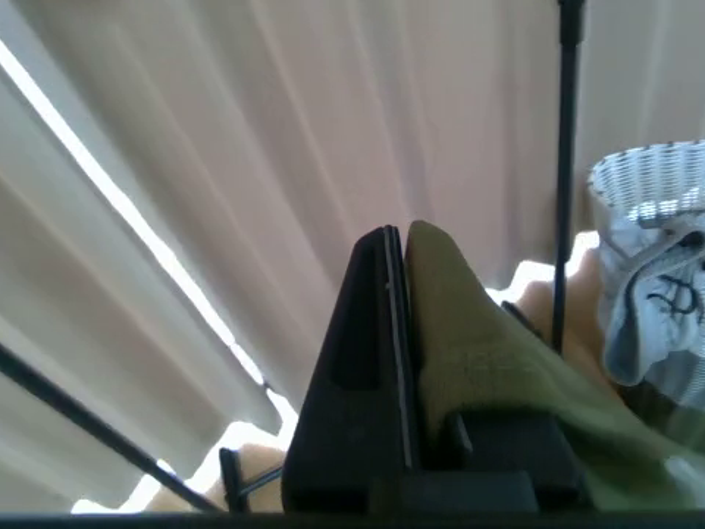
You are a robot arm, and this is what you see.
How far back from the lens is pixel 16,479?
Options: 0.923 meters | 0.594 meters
0.923 meters

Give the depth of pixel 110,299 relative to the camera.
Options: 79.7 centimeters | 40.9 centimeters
79.7 centimeters

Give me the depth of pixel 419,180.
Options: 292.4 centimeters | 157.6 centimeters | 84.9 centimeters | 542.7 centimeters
84.9 centimeters

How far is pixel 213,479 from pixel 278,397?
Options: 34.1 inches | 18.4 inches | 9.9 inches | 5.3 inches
9.9 inches

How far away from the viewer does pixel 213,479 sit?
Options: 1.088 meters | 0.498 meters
1.088 meters

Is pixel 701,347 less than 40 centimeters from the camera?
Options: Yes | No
No

